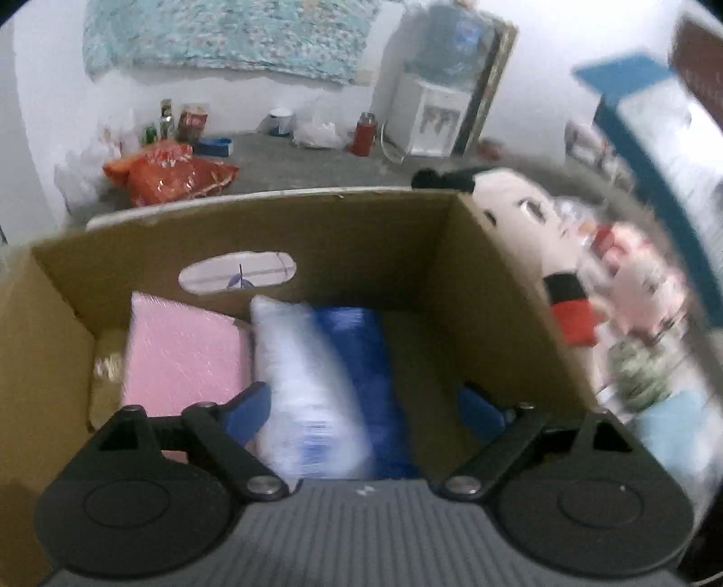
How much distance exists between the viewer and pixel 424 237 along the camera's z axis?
0.681 feet

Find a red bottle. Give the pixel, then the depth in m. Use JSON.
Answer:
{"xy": [364, 133], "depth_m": 1.270}

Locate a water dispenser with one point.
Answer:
(438,113)

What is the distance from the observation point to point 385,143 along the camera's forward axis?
142.5 centimetres

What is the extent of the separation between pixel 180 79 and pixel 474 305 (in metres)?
1.501

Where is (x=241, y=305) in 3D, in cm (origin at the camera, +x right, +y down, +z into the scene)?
(-7.6, -0.2, 20.7)

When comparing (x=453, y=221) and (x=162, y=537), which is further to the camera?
(x=453, y=221)

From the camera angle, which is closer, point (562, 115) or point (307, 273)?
point (307, 273)

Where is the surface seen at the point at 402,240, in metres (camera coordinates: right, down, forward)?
(0.026, -0.042, 0.206)

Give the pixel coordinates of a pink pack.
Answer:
(185,352)

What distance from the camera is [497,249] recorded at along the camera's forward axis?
0.553 feet

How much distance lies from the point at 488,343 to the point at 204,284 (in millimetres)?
171

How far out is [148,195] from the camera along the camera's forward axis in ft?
2.640

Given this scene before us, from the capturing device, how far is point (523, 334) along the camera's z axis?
157 millimetres

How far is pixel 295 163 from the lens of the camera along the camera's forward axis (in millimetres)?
1217

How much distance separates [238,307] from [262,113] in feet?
4.630

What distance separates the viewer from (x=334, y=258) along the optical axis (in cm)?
20.3

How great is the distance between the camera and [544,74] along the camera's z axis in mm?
1273

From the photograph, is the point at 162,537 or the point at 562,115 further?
the point at 562,115

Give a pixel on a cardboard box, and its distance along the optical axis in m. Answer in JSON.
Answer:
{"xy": [362, 226], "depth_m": 0.191}

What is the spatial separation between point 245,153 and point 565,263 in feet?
4.321
